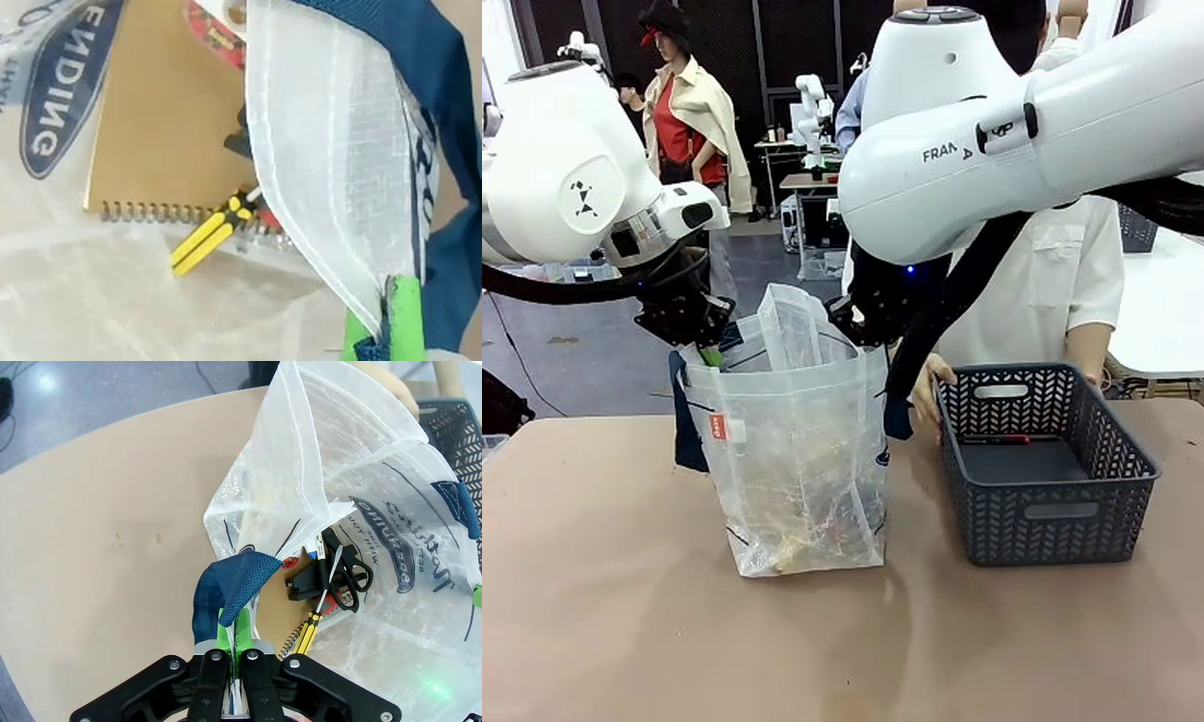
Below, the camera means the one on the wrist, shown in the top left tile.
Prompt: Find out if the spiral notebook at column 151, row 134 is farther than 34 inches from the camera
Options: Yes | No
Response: No

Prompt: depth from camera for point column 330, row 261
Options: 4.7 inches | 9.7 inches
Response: 4.7 inches

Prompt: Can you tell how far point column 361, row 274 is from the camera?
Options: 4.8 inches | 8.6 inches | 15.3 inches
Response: 4.8 inches

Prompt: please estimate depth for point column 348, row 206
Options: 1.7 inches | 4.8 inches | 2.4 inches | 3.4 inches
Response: 4.8 inches

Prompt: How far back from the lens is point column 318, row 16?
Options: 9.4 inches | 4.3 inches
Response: 4.3 inches

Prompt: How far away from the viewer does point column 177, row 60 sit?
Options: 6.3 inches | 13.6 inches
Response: 13.6 inches

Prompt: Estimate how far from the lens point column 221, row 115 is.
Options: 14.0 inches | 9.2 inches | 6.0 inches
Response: 14.0 inches

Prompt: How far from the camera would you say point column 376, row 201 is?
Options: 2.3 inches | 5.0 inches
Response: 5.0 inches

